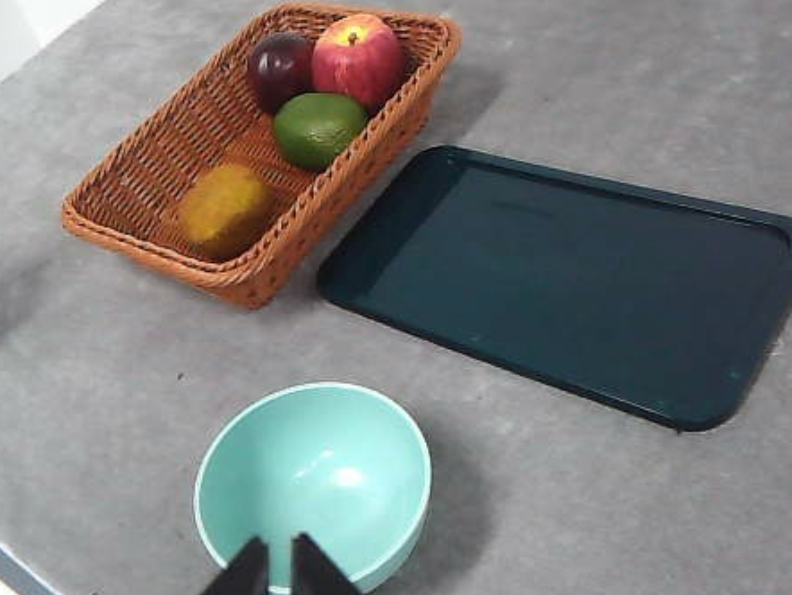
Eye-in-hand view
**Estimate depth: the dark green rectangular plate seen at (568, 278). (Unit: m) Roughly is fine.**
I'd estimate 0.50 m.

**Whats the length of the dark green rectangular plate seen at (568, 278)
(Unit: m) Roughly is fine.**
I'd guess 0.27 m.

